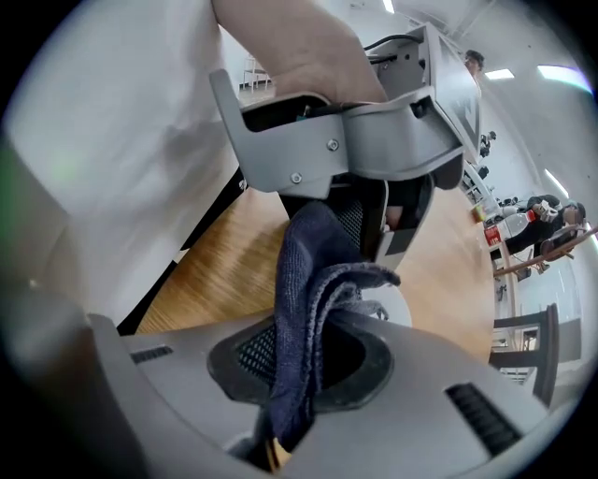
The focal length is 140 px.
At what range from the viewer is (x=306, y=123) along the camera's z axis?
2.46 inches

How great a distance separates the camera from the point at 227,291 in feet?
0.379

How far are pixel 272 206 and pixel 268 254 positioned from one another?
57mm

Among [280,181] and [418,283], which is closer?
[280,181]

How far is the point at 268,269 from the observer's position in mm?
131

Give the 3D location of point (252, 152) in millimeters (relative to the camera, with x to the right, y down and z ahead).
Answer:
(-26, -47, 68)

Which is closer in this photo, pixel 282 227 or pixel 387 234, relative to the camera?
pixel 387 234

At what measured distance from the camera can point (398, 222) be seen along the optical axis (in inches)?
3.94

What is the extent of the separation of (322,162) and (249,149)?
42 mm

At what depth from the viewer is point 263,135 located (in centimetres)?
6.4

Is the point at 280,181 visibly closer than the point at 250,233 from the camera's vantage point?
Yes

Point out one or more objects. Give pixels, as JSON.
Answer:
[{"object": "dark blue cloth", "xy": [304, 280]}]

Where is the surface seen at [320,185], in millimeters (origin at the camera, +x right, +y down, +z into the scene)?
(13, -34, 88)

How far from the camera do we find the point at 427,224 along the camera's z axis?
225 millimetres

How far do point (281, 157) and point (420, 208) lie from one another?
0.107 metres

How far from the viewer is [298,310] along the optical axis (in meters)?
0.061

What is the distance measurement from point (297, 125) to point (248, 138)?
27 millimetres

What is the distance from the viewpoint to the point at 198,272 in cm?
11.5
